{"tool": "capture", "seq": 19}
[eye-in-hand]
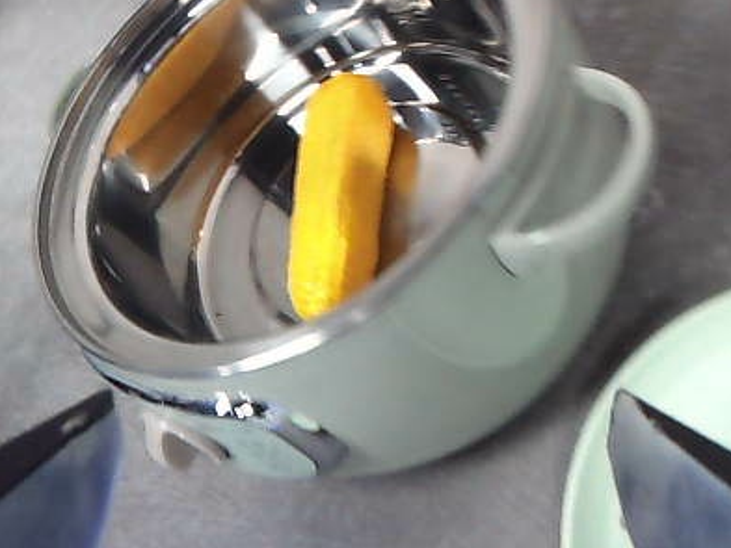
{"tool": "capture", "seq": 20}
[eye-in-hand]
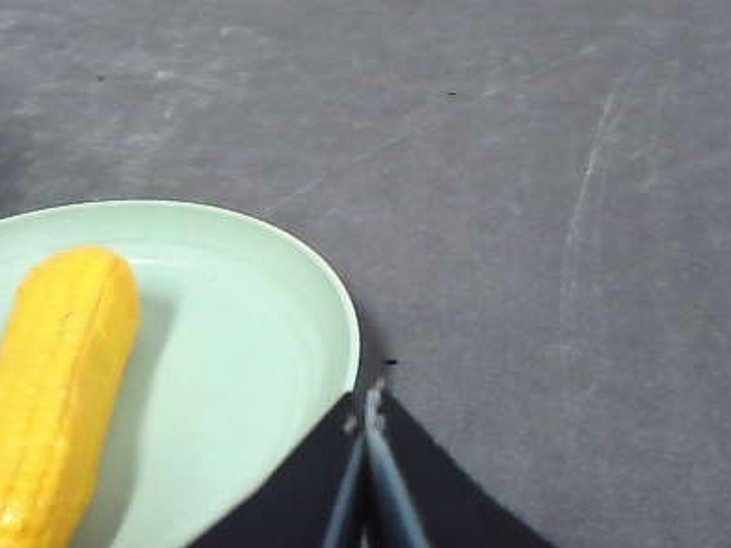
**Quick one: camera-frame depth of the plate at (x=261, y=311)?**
Roughly 13.1in.

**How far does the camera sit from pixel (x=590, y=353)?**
Roughly 12.6in.

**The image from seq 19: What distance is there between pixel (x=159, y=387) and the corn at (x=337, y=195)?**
Roughly 4.6in.

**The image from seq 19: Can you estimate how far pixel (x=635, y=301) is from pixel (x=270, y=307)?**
Roughly 6.7in.

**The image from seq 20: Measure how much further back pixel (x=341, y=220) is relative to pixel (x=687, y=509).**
Roughly 5.4in.

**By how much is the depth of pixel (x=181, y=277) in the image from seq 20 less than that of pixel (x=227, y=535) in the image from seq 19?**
2.6in.

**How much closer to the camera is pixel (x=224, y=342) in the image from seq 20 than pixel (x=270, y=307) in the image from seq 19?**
3.5in.

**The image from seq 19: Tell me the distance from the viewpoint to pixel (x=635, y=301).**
Roughly 14.7in.

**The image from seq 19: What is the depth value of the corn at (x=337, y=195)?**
Roughly 14.5in.

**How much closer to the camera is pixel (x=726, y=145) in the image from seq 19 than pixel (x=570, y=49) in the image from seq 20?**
6.9in.

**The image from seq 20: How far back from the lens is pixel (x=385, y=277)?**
Roughly 14.3in.

